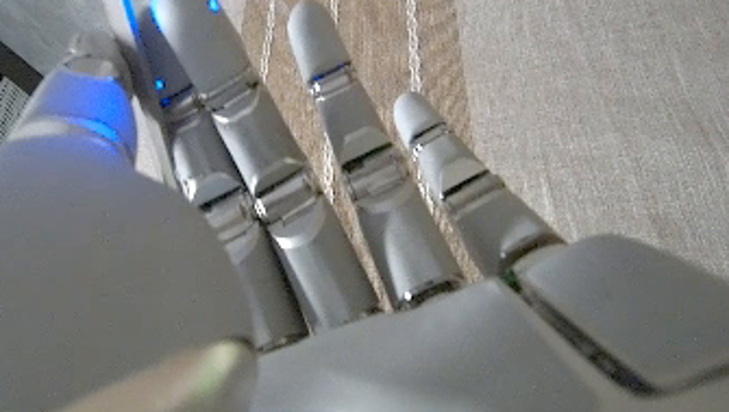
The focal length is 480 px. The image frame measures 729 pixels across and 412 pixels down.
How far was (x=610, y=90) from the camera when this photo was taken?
504mm

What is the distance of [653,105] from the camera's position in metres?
0.485

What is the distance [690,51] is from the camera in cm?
49.7

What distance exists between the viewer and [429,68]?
0.585 m

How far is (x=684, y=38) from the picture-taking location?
505 millimetres

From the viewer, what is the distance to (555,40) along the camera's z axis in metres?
0.545

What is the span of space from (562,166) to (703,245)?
0.117 m

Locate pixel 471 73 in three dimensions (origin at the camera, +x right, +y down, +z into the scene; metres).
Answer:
(0.113, -0.137, 0.564)

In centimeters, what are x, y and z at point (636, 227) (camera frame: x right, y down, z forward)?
(22.0, 1.6, 44.5)

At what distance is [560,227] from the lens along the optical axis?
1.519 feet

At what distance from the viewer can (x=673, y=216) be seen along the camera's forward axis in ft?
1.447

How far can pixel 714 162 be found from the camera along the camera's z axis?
45.1 centimetres

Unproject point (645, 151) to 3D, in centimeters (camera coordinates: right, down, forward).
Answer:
(24.0, -4.5, 47.0)

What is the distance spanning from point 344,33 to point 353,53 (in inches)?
1.62

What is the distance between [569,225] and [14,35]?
4.837ft
